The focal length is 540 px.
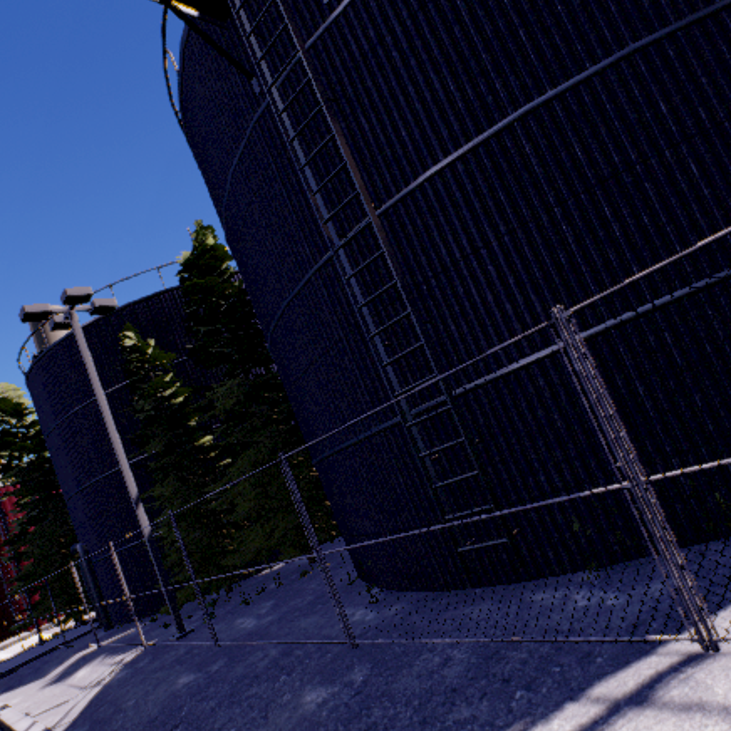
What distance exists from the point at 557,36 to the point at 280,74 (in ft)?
14.5

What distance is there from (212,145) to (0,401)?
27.8 m

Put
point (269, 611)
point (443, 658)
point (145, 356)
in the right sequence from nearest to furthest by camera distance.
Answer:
point (443, 658), point (269, 611), point (145, 356)

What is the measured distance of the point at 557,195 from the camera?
703 cm

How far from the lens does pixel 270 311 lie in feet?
39.4

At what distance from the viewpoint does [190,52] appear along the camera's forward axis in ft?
38.8

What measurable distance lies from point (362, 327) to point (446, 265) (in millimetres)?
1651

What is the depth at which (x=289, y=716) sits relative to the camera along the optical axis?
22.7ft

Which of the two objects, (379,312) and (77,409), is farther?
(77,409)

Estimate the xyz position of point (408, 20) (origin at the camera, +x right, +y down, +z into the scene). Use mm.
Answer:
(655, -5049, 7960)

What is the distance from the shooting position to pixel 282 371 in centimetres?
1294

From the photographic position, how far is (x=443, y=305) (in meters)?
8.03

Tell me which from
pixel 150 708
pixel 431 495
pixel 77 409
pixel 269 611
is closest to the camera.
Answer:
pixel 431 495

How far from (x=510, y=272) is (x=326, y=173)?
375cm

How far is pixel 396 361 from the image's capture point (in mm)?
8761

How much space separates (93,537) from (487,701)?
2323cm

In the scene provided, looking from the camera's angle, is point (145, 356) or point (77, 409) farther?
point (77, 409)

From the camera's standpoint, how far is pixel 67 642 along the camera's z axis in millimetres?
24789

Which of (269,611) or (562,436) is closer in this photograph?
(562,436)

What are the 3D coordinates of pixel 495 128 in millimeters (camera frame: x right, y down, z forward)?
(1811, -3262, 7355)

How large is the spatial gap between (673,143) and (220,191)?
954cm

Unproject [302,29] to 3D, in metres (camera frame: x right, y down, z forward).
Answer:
(-1.00, -5.54, 9.08)

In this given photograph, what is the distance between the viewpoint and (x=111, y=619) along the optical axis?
79.2ft
